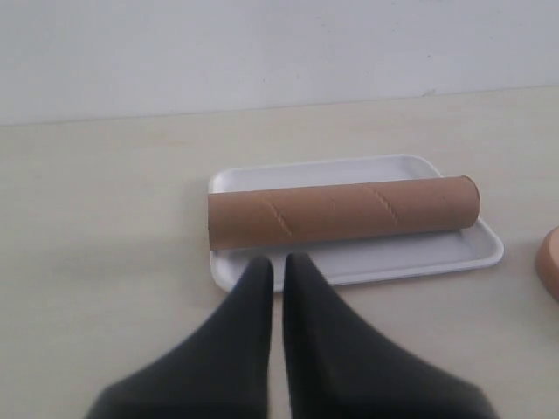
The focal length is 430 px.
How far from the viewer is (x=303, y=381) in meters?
0.077

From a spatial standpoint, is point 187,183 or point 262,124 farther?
point 262,124

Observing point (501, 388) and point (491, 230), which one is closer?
point (501, 388)

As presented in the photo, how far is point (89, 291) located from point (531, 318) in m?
0.351

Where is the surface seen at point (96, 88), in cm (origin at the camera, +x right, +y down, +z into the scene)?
(-25.7, -14.4, 61.5)

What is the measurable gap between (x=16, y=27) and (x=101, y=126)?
15.7 cm

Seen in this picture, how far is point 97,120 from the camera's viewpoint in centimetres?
64.5

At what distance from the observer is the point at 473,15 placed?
650 millimetres

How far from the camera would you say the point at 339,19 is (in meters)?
0.618

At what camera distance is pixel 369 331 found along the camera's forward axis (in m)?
0.078

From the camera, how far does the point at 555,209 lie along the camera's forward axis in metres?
0.448

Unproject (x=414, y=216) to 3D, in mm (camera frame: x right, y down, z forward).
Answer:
(122, 24, 387)

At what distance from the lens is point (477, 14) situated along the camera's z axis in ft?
2.131

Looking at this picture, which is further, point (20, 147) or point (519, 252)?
point (20, 147)

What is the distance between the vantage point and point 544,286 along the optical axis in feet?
1.173

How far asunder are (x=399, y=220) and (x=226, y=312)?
32.3 centimetres

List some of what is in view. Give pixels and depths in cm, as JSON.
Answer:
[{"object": "white tray", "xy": [393, 257], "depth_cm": 38.9}, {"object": "empty cardboard tube", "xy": [341, 211], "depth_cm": 37.6}]

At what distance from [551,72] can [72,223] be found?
0.766 m
